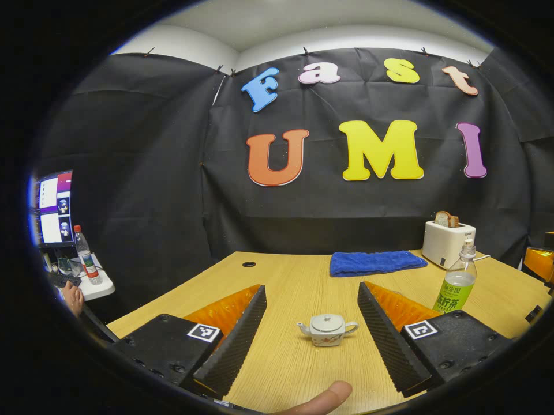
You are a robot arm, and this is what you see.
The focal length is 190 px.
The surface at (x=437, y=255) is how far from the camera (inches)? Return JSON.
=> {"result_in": 16.0}
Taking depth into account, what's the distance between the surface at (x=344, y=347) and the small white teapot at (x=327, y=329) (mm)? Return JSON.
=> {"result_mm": 72}
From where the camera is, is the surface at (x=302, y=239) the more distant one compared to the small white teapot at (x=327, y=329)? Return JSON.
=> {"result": true}
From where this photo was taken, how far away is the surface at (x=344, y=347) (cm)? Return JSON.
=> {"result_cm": 20.6}
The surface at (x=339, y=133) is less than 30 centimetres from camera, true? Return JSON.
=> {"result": false}
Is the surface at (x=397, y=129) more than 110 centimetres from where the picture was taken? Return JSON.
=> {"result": false}
